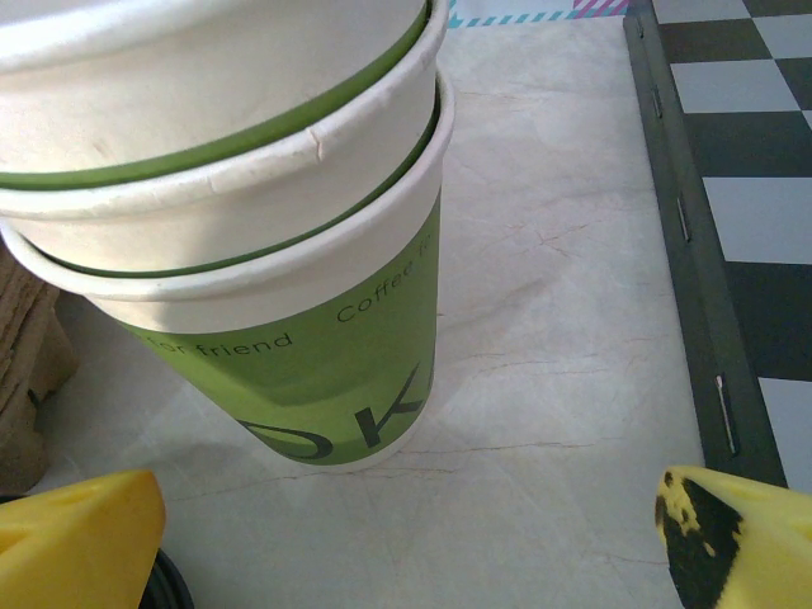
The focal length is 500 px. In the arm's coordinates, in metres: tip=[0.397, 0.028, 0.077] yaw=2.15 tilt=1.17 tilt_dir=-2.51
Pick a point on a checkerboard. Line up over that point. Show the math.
Checkerboard: at (737, 53)
Going straight down, the gripper lands at: (432, 577)
Gap right in the picture ≈ 0.145 m
Gap up in the picture ≈ 0.191 m
Picture right, in the arm's axes = (cos(yaw), sin(yaw)) = (cos(2.15), sin(2.15)) = (-0.547, 0.837)
Picture up, in the arm's axes = (-sin(yaw), cos(yaw)) = (-0.837, -0.547)
Move = gap right × picture right + gap up × picture up = 0.145 × (-0.547, 0.837) + 0.191 × (-0.837, -0.547) = (-0.239, 0.017) m
Goal = tip + move = (0.397, 0.028) + (-0.239, 0.017) = (0.158, 0.045) m
Length of the move = √((-0.239)² + 0.017²) = 0.240 m
Already lined up (within 0.02 m)? 0.240 ≥ 0.02, so no
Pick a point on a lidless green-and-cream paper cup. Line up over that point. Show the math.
Lidless green-and-cream paper cup: at (308, 339)
Going straight down, the gripper lands at: (432, 577)
Gap right in the picture ≈ -0.016 m
Gap up in the picture ≈ 0.021 m
Picture right, in the arm's axes = (cos(yaw), sin(yaw)) = (cos(2.15), sin(2.15)) = (-0.547, 0.837)
Picture up, in the arm's axes = (-sin(yaw), cos(yaw)) = (-0.837, -0.547)
Move = gap right × picture right + gap up × picture up = -0.016 × (-0.547, 0.837) + 0.021 × (-0.837, -0.547) = (-0.009, -0.025) m
Goal = tip + move = (0.397, 0.028) + (-0.009, -0.025) = (0.388, 0.003) m
Length of the move = √((-0.009)² + (-0.025)²) = 0.027 m
Already lined up (within 0.02 m)? 0.027 ≥ 0.02, so no
